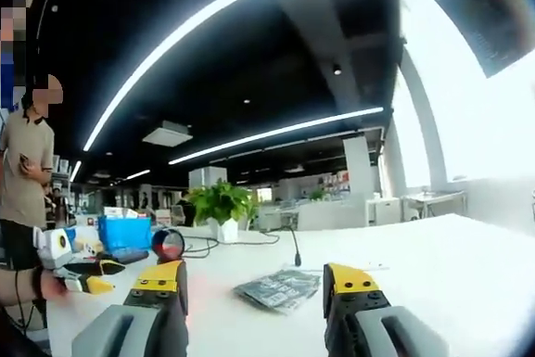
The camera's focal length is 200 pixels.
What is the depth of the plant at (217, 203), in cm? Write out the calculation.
Real size ≈ 28.8 cm
Edge pixels: (195, 211), (250, 192)
Size in pixels = √((250 - 195)² + (211 - 192)²) = 58 px
Depth = focal length · real size / size in pixels = 200 · 28.8 / 58 = 99.3 cm
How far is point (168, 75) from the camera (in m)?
2.38
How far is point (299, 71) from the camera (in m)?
2.56
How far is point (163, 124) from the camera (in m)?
3.54
